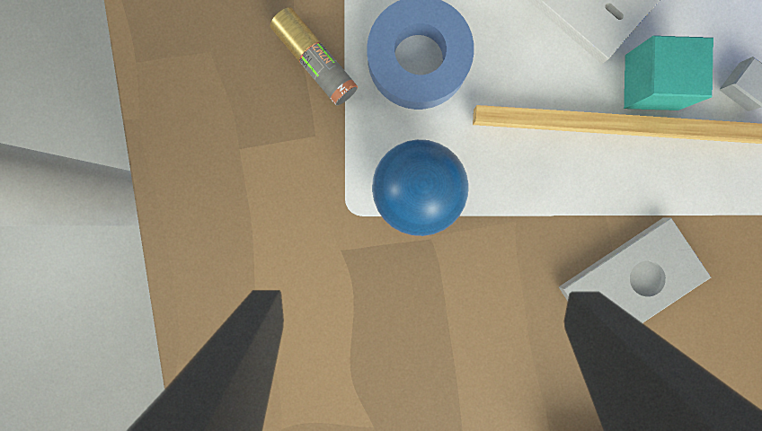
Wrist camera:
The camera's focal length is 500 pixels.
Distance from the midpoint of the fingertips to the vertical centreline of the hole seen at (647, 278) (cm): 15.7 cm
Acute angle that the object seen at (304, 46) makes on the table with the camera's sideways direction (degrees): 50°
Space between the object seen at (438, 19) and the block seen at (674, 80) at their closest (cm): 10.1 cm
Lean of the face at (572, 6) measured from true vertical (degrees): 90°
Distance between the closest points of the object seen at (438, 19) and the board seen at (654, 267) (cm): 14.0 cm
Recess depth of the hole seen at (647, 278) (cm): 0.5 cm
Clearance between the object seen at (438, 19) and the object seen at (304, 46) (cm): 1.1 cm
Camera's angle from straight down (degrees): 1°
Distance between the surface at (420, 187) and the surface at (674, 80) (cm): 16.3 cm
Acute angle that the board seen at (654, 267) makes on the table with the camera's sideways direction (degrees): 33°
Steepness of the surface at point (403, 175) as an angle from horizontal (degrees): 25°
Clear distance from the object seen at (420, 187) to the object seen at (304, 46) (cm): 4.7 cm
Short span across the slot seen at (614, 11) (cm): 0.5 cm
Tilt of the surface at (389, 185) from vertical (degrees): 49°
